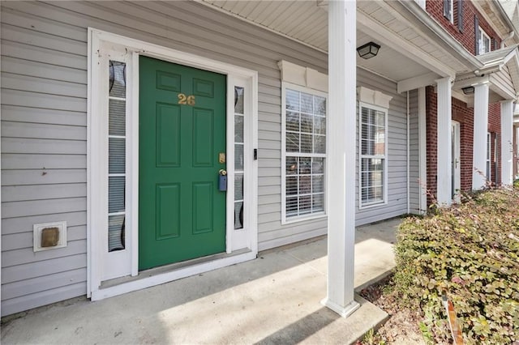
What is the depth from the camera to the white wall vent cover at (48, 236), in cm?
176.7
